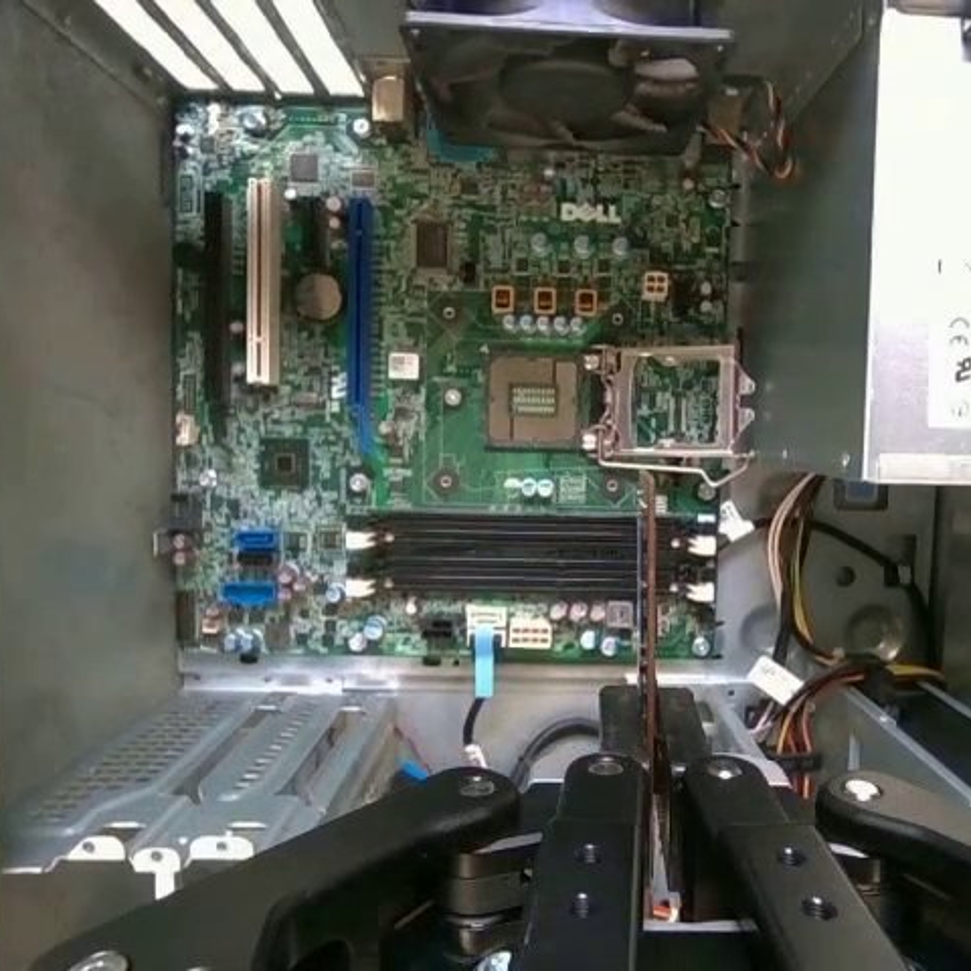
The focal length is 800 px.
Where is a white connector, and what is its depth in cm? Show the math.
Position in the image: (261, 191)
Edge pixels: (265, 179), (265, 385)
Size in pixels = 385 - 179 = 206 px
Real size ≈ 8.6 cm
Distance from the camera = focal length · real size / size in pixels = 800 · 8.6 / 206 = 33.4 cm
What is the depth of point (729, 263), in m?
0.37
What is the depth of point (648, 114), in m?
0.27
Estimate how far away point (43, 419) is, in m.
0.27
